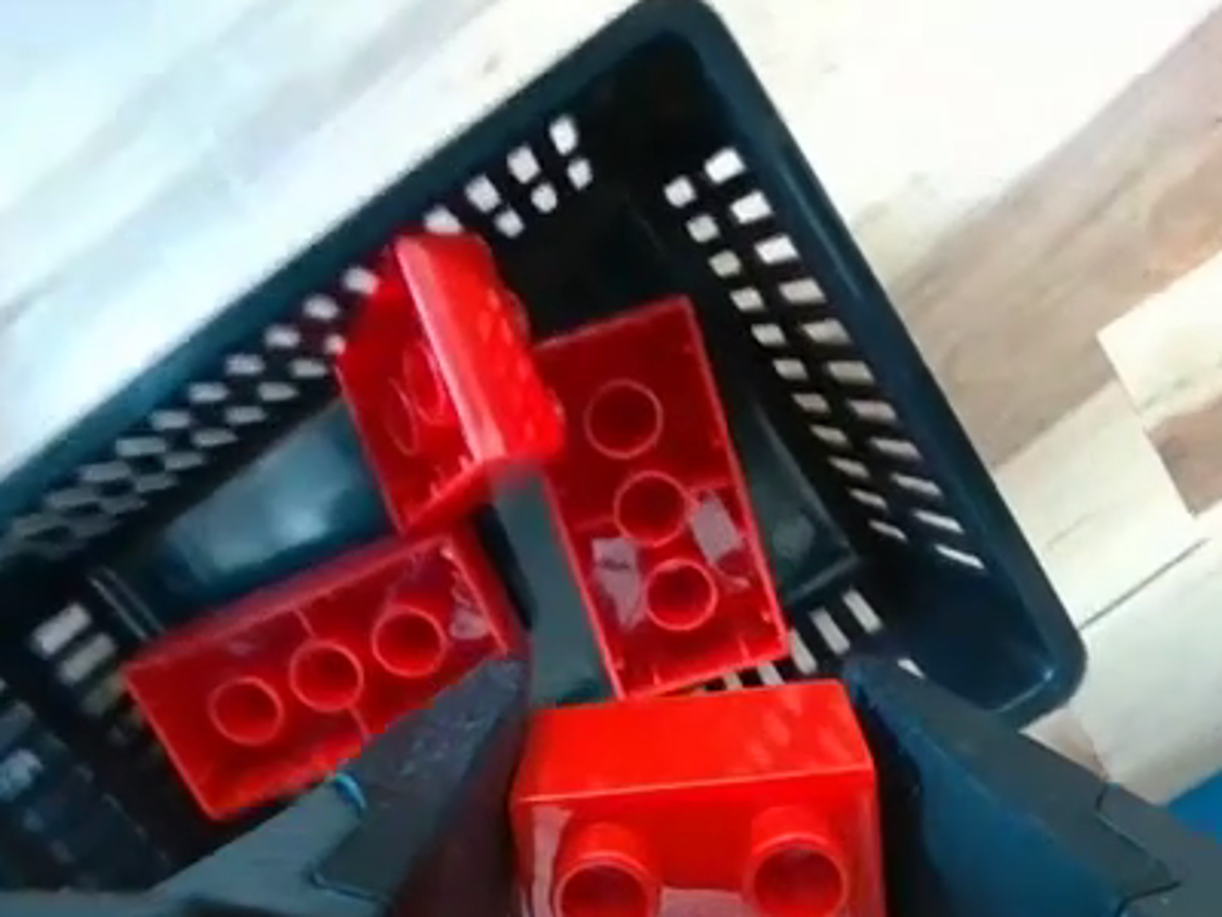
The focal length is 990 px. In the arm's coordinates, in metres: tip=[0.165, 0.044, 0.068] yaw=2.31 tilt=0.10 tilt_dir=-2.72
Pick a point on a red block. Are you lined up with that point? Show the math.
Red block: pixel (704, 891)
Going straight down, the gripper lands at: (703, 707)
Gap right in the picture: about -0.003 m
Gap up in the picture: about -0.005 m
Picture right, in the arm's axes = (cos(yaw), sin(yaw)) = (cos(2.31), sin(2.31)) = (-0.674, 0.739)
Picture up, in the arm's axes = (-sin(yaw), cos(yaw)) = (-0.739, -0.674)
Move = gap right * picture right + gap up * picture up = -0.003 * (-0.674, 0.739) + (-0.005) * (-0.739, -0.674) = (0.006, 0.001) m
Target = tip + move = (0.165, 0.044) + (0.006, 0.001) = (0.171, 0.045) m
Distance to move = sqrt(0.006^2 + 0.001^2) = 0.006 m
Lined up (within 0.02 m)? 0.006 < 0.02, so yes
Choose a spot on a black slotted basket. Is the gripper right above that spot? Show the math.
Black slotted basket: pixel (853, 282)
Going straight down, the gripper lands at: (703, 707)
Gap right in the picture: about 0.022 m
Gap up in the picture: about 0.045 m
Picture right, in the arm's axes = (cos(yaw), sin(yaw)) = (cos(2.31), sin(2.31)) = (-0.674, 0.739)
Picture up, in the arm's axes = (-sin(yaw), cos(yaw)) = (-0.739, -0.674)
Move = gap right * picture right + gap up * picture up = 0.022 * (-0.674, 0.739) + 0.045 * (-0.739, -0.674) = (-0.048, -0.014) m
Target = tip + move = (0.165, 0.044) + (-0.048, -0.014) = (0.117, 0.030) m
Distance to move = sqrt((-0.048)^2 + (-0.014)^2) = 0.050 m
Lined up (within 0.02 m)? 0.050 >= 0.02, so no
